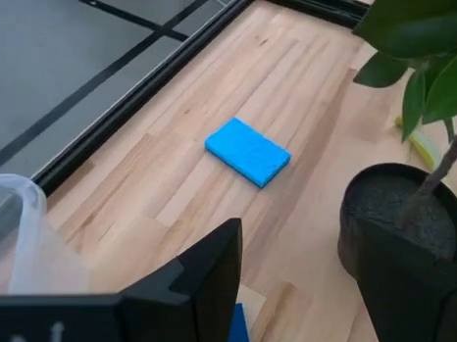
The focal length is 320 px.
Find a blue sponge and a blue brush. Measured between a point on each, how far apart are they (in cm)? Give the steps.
Blue sponge: at (243, 148), depth ≈ 43.1 cm
Blue brush: at (239, 337), depth ≈ 31.0 cm
Difference across the image ≈ 19.7 cm
Depth difference = 43.1 − 31.0 = 12.1 cm
Distance = √(difference across the image² + depth difference²) = √(19.7² + 12.1²) = 23.1 cm
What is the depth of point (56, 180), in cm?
39.2
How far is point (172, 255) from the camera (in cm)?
35.9
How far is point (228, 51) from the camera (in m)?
0.566
